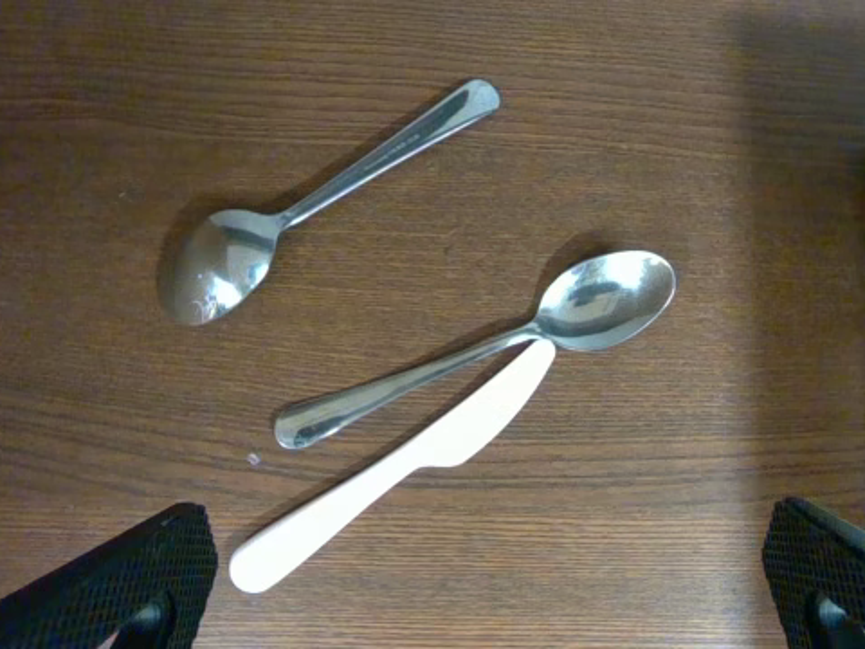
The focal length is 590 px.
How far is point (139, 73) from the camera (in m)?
0.28
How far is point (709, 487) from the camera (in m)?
0.28
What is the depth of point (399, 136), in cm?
28.5
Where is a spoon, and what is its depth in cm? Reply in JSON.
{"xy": [606, 298], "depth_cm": 27.8}
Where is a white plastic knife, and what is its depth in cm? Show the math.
Location: (282, 547)
Opposite edges: (234, 584), (549, 367)
Size in the image = √((549 - 234)² + (584 - 367)²) = 383 px
Physical size ≈ 17.3 cm
Depth = focal length × physical size / size in the image = 590 × 17.3 / 383 = 26.7 cm
